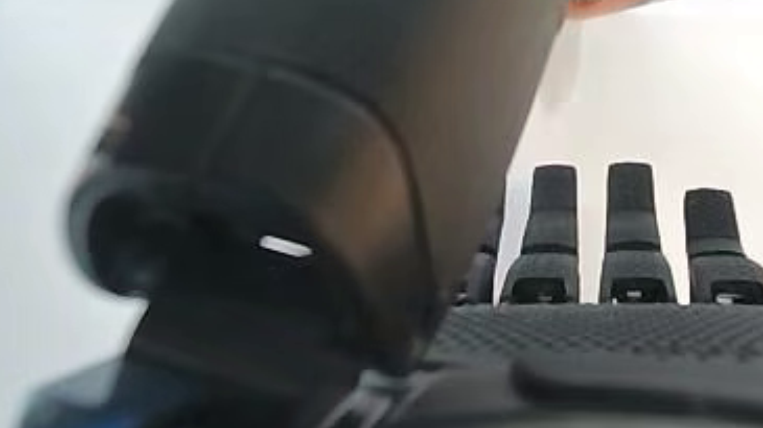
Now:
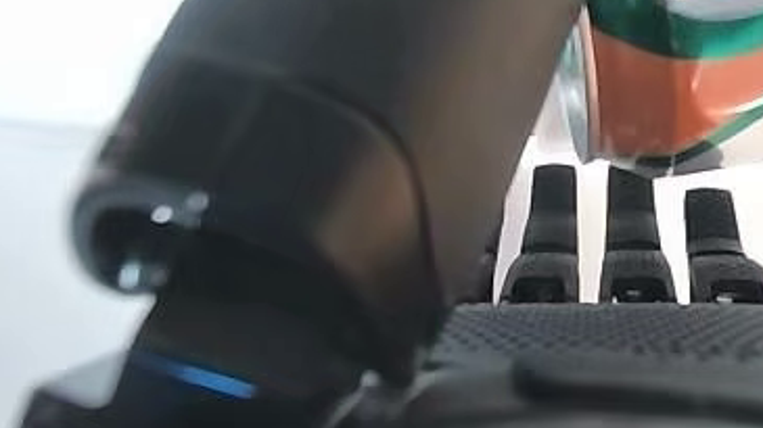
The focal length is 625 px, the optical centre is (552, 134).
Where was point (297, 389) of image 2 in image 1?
on the gripper
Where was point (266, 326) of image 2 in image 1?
on the gripper
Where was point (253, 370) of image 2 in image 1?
on the gripper
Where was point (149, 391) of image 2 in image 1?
on the gripper
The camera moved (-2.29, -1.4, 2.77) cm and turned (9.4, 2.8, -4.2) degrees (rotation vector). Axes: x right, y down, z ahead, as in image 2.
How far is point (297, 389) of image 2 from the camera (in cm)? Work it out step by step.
Match in image 1: it moves with the camera, so can't triangulate
Estimated depth ≈ 5.1 cm
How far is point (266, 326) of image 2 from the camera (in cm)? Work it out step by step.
Match in image 1: it moves with the camera, so can't triangulate
Estimated depth ≈ 5.1 cm
